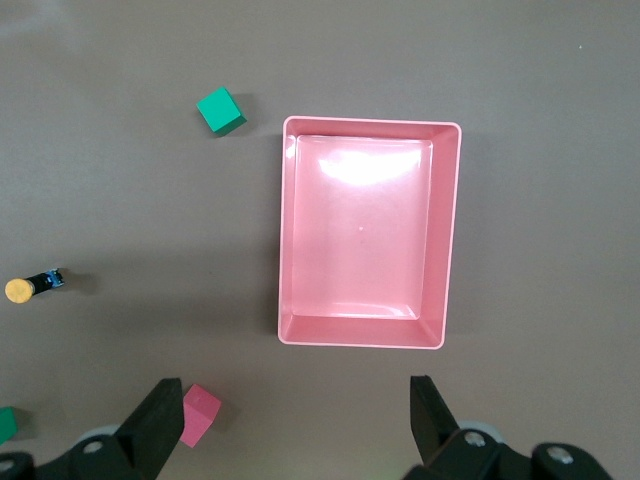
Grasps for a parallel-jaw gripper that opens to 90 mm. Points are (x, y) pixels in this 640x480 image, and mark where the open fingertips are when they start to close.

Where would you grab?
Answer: [[205, 125], [243, 101]]

